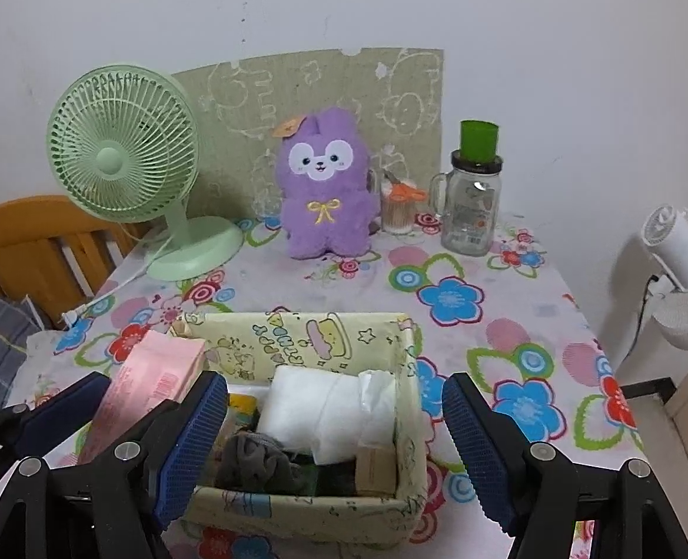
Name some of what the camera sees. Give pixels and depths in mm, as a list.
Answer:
- basket (302, 334): 285 mm
- green lid (480, 142): 412 mm
- small cup (399, 210): 531 mm
- green desk fan (125, 157): 344 mm
- pink packet (149, 381): 134 mm
- white folded cloth (331, 411): 244 mm

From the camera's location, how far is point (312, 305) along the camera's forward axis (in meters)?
0.437

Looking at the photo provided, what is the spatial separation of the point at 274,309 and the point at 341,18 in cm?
42.7

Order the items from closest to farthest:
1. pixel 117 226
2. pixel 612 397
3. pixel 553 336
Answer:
pixel 612 397, pixel 553 336, pixel 117 226

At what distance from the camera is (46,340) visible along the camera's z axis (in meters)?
0.548

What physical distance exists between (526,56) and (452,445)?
1.809 ft

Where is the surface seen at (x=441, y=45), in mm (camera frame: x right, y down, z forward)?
(147, -349, 446)

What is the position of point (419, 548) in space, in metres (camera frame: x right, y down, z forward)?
(0.057, 0.197, 0.208)

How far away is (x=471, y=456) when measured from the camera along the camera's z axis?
3.44 inches

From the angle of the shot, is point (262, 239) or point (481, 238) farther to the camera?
point (262, 239)

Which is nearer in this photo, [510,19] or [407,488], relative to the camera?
[407,488]

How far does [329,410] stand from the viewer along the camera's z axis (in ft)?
0.803

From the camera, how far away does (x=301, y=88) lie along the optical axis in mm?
500

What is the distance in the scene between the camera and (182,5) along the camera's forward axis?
0.406 meters

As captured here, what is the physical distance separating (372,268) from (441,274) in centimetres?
9.4

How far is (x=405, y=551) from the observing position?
0.207 metres

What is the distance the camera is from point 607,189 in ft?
1.802

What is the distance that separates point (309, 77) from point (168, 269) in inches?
14.19
